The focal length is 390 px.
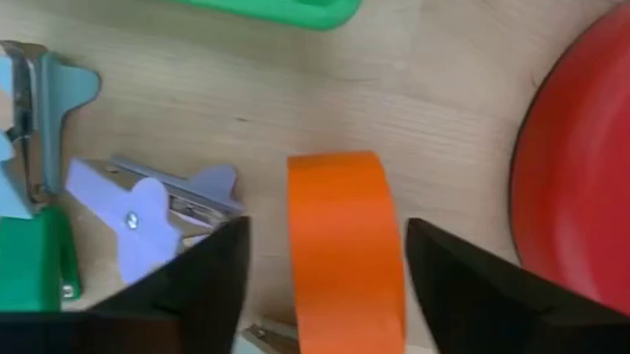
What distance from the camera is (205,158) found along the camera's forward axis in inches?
5.47

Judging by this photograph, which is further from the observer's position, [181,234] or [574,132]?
[574,132]

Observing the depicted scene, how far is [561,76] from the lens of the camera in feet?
0.435

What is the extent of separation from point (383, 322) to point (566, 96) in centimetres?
9.6

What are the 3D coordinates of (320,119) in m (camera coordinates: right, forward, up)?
(0.002, 0.139, 0.021)

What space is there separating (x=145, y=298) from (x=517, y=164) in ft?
0.428

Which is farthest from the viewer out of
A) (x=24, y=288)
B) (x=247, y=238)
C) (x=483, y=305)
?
(x=24, y=288)

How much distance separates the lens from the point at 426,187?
14.5 cm

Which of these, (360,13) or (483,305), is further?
(360,13)

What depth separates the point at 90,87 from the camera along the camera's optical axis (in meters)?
0.131

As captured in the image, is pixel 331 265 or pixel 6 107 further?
pixel 6 107

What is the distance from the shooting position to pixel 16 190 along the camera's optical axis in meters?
0.114

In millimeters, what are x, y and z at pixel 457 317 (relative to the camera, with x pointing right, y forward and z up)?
(29, 81, -29)

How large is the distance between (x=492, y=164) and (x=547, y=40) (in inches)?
1.84

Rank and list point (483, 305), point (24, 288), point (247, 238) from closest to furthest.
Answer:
1. point (483, 305)
2. point (247, 238)
3. point (24, 288)

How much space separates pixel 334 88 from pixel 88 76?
0.086 m

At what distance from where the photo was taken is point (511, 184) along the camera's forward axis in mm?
144

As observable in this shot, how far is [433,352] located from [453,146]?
8.3cm

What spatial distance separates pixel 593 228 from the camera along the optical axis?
127mm

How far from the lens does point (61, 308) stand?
5.19 inches

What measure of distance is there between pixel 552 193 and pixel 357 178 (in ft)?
0.243

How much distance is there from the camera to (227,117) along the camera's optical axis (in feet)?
0.449

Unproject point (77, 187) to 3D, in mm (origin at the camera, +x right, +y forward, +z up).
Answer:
(-75, 118, -3)
